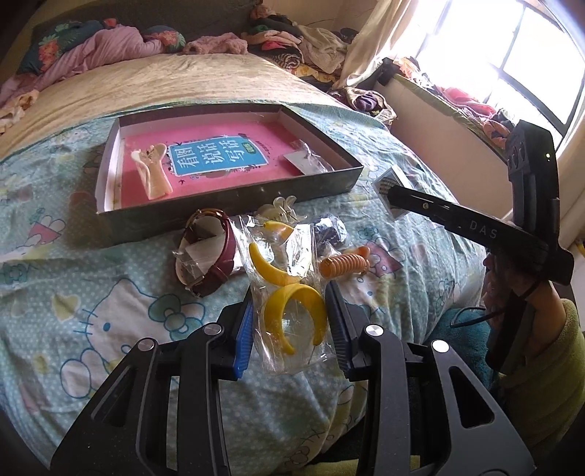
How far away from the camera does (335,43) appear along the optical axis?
130.6 cm

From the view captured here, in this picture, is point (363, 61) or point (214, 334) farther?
point (363, 61)

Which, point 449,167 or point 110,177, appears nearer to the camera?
point 110,177

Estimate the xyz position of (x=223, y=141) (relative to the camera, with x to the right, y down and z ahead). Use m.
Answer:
(-0.098, -0.131, 0.292)

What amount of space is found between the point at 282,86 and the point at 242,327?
2.608 feet

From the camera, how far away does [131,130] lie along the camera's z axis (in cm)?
25.1

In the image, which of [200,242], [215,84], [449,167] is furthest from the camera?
[449,167]

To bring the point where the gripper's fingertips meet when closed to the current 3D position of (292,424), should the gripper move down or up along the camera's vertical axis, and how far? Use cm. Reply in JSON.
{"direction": "down", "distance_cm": 10.2}

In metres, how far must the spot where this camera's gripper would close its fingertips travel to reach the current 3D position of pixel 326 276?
0.051

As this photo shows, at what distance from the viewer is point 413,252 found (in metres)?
0.255

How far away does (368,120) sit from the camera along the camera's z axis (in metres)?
0.561

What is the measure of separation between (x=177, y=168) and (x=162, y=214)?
99 mm

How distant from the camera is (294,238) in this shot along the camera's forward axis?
12.1cm

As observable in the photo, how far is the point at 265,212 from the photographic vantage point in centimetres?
20.7

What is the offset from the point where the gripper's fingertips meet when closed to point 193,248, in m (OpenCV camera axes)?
(-0.078, -0.023, 0.036)

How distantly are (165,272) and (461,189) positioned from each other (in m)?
1.759

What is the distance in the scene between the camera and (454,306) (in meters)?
0.254

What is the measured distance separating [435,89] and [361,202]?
6.000 ft

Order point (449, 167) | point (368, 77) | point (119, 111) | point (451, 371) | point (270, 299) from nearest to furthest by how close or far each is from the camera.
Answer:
point (451, 371) → point (270, 299) → point (119, 111) → point (449, 167) → point (368, 77)

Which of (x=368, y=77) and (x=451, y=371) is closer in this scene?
(x=451, y=371)

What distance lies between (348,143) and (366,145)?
0.213 ft

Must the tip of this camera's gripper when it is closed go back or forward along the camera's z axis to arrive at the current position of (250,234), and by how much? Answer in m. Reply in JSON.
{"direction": "back", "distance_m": 0.018}

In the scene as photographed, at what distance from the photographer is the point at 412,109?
141.6 cm

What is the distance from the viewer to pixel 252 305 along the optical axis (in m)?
0.097

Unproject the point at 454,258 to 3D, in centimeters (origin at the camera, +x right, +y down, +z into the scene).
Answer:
(25.5, 3.9, 28.6)

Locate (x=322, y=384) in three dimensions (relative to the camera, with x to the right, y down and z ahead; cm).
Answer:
(2.2, 11.3, 14.1)

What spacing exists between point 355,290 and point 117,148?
1.135 feet
